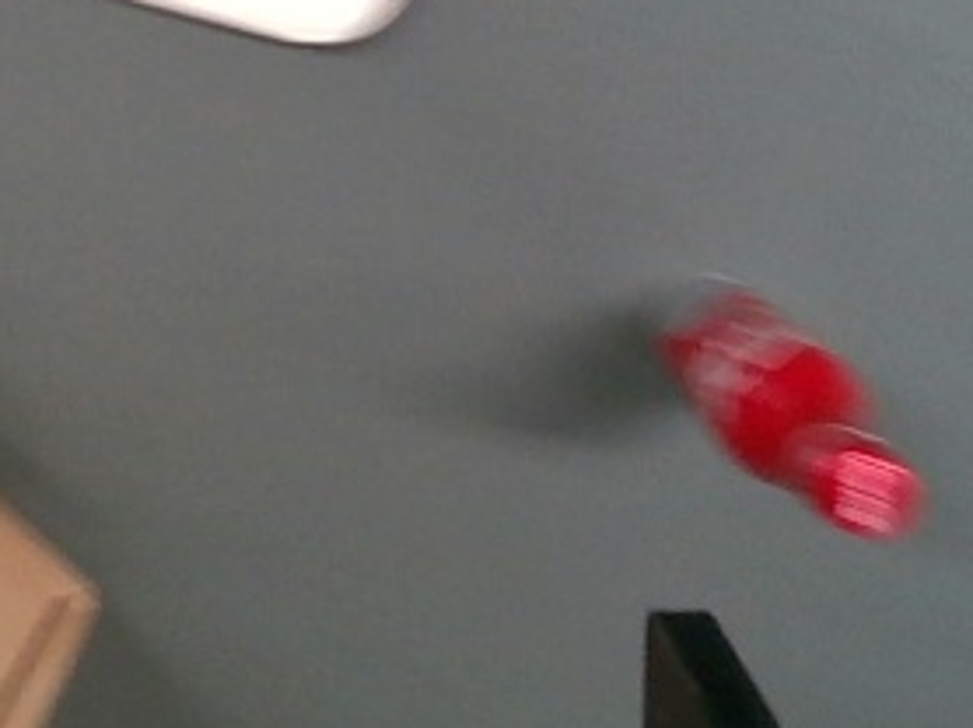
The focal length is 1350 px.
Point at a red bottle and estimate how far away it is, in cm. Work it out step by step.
Position in the image: (785, 404)
Edge pixels: (746, 466), (847, 364)
Apparent size = sqrt((847 - 746)^2 + (466 - 364)^2) = 144 px
Actual size: about 5.2 cm
Distance = focal length * actual size / apparent size = 1350 * 5.2 / 144 = 48.8 cm
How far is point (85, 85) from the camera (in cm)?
58.5
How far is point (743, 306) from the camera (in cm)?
57.1
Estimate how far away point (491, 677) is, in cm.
62.1
